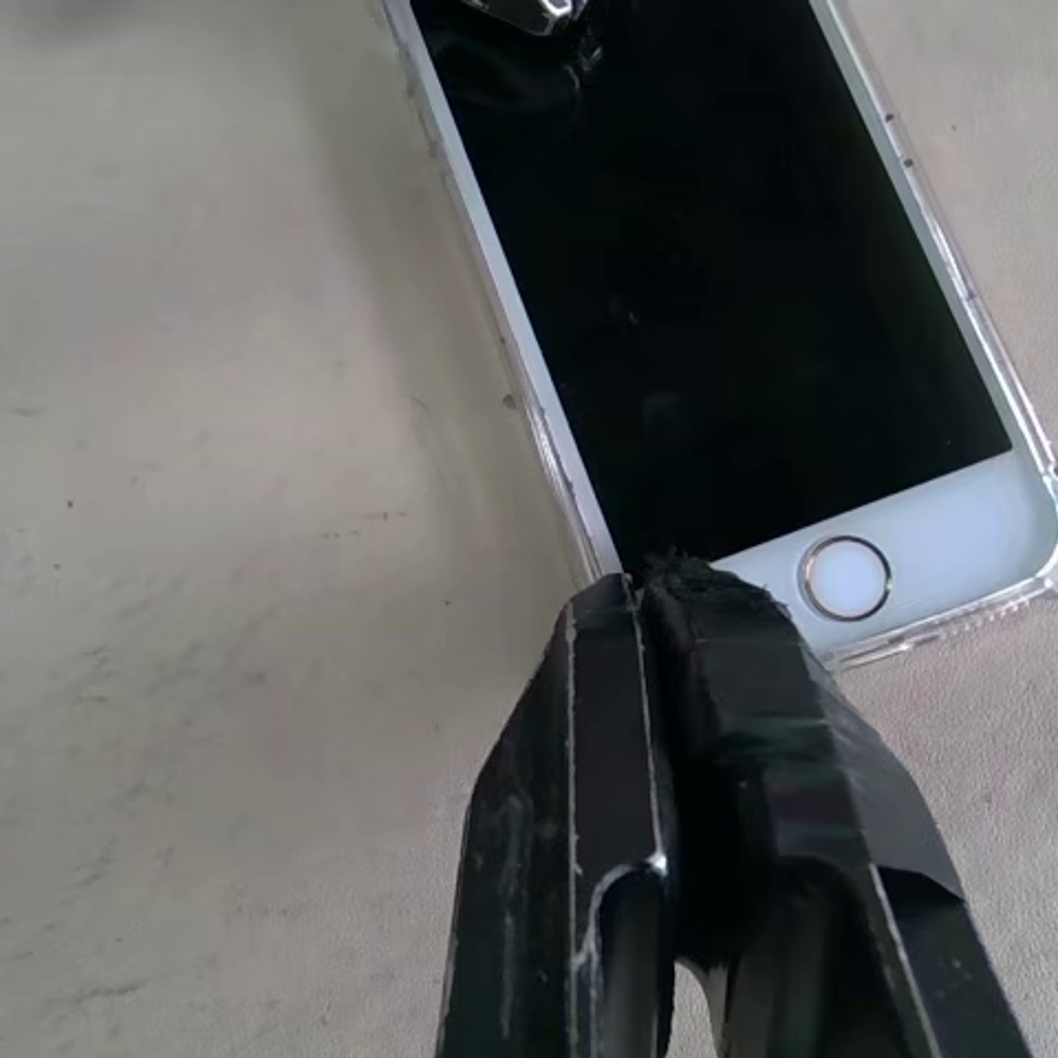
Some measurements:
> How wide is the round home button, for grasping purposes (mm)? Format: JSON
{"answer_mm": 10}
